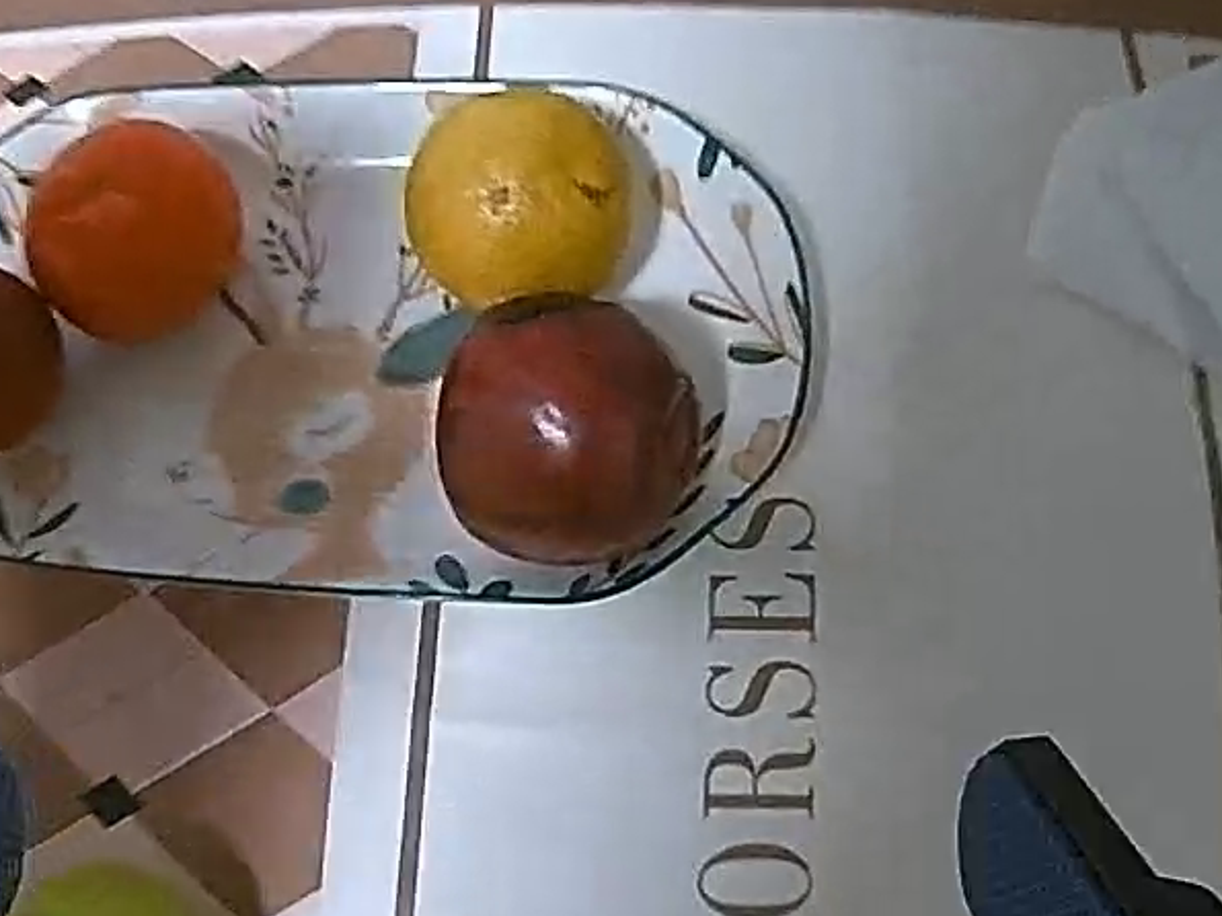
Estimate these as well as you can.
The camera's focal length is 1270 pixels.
1. If a plate must go to the left of both the lemon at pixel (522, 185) and the orange at pixel (136, 214) in the image, which one must it go beside, the lemon or the orange at pixel (136, 214)?
the orange
2. Reading the objects left to right like words in a sentence, does the lemon come before or after the orange at pixel (136, 214)?
after
